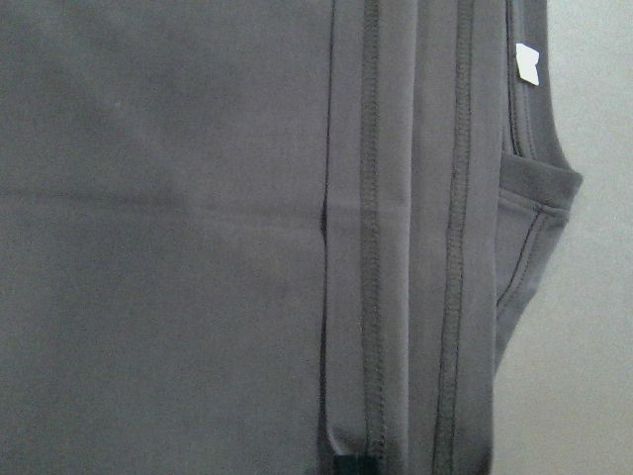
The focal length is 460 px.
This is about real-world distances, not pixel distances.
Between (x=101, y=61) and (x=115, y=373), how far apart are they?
11.9 cm

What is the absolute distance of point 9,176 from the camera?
0.538 feet

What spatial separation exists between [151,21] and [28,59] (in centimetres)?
4.9

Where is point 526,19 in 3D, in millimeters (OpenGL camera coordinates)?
(103, 107, -225)

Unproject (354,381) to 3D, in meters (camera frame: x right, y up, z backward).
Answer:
(0.014, -0.056, -0.176)

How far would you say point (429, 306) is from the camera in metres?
0.189

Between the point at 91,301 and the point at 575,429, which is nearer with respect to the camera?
the point at 91,301

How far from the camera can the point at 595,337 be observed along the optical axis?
204 mm

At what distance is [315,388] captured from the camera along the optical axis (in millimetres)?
173

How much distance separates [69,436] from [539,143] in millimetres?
227

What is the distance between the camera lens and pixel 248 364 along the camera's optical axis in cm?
16.9

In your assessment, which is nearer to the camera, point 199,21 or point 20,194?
point 20,194

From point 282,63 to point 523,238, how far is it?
0.429 feet

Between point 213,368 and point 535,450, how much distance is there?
0.445ft

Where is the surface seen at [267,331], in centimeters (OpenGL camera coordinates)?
(-1.9, -3.6, -17.3)

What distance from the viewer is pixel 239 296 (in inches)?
6.80

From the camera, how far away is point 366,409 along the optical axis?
17.4 cm

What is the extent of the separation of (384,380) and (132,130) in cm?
13.7

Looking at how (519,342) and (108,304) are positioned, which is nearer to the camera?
(108,304)

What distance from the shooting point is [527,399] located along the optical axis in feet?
0.628

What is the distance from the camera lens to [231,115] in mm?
185
